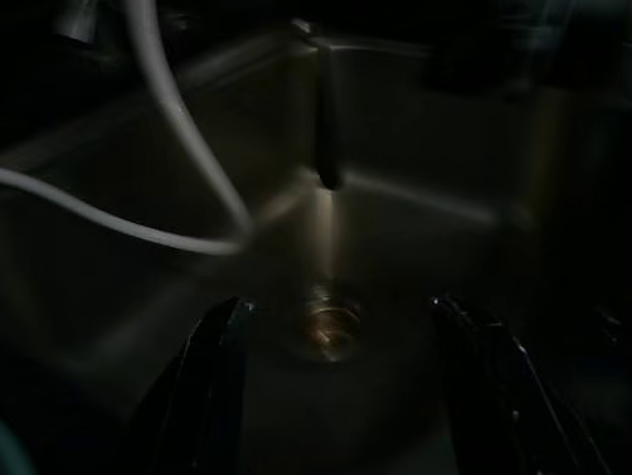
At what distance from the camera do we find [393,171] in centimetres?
65.8

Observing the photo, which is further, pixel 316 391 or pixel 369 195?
pixel 369 195

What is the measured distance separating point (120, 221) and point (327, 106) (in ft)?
1.040

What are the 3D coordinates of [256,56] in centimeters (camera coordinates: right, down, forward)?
(-6.8, -20.4, 58.0)

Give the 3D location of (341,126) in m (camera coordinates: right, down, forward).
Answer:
(0.032, -0.140, 0.654)

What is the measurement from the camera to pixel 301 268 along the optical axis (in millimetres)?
594

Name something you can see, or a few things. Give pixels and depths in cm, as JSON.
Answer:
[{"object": "drain", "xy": [327, 325], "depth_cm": 53.6}]

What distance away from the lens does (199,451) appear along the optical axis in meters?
0.068

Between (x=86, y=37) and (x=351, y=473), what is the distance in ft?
1.430

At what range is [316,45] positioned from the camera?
0.623 m

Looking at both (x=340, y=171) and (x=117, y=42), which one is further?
(x=340, y=171)

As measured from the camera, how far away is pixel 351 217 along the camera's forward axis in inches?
25.53

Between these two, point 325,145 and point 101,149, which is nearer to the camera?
point 101,149

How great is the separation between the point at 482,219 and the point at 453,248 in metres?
0.054

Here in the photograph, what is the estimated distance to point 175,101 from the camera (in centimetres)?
35.7

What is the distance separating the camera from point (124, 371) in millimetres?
454

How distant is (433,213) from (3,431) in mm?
540

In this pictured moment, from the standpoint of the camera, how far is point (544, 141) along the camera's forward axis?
1.777ft
